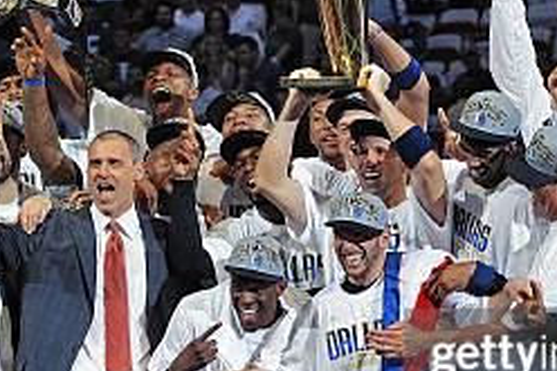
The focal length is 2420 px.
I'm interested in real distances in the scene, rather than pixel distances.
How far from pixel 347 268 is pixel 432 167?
0.66 meters

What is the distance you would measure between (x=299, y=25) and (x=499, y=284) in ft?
31.9

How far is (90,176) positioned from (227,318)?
76cm

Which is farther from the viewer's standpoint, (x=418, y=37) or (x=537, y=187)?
(x=418, y=37)

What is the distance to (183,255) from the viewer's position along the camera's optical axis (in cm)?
940

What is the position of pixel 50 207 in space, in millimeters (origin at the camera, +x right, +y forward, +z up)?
(-867, 9219, -85)

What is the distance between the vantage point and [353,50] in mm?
8250

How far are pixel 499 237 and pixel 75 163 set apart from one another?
178cm

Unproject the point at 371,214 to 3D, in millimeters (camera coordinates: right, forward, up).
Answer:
(326, 8491, -102)

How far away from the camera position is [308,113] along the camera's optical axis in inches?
407

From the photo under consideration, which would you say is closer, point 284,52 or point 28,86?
point 28,86

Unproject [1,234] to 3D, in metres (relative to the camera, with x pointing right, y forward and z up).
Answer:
(-1.04, 9.12, -0.19)

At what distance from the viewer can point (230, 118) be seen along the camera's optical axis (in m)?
10.2

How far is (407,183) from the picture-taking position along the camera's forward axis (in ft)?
30.8

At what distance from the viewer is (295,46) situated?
1769 cm

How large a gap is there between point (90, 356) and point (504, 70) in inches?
82.4

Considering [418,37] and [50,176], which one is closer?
[50,176]

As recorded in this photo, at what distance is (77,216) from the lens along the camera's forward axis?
30.3ft

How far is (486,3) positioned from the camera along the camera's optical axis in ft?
63.6

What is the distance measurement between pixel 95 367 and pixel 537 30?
9.80 m

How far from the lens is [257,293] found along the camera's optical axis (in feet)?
29.5
